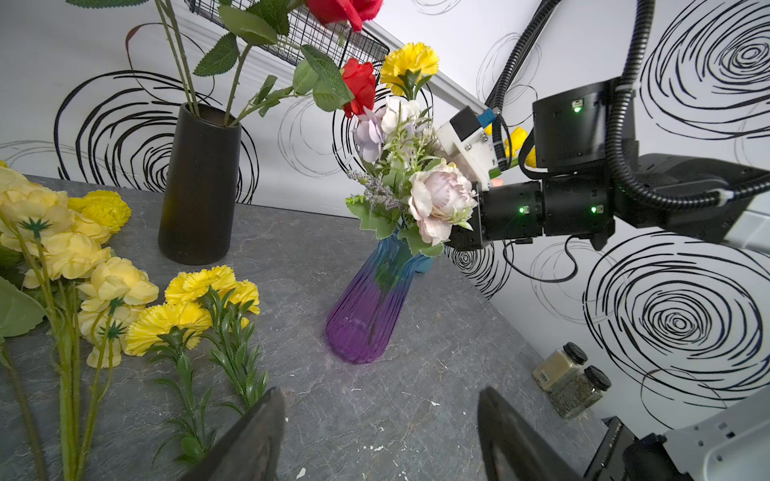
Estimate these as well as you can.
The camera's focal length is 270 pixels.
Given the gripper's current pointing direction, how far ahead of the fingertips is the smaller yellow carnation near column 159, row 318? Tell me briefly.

15.7cm more.

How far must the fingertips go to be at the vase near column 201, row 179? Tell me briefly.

About 38.5cm.

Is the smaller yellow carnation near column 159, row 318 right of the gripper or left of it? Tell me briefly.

Left, no doubt.

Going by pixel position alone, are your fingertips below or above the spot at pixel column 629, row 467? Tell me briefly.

In the image, the fingertips are above the spot at pixel column 629, row 467.

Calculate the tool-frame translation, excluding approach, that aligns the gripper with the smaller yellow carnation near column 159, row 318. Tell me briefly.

The gripper should go 23.5cm to the left and 10.5cm down.

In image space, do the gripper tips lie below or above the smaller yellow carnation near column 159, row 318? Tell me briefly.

The gripper tips appear below the smaller yellow carnation near column 159, row 318 in the camera image.

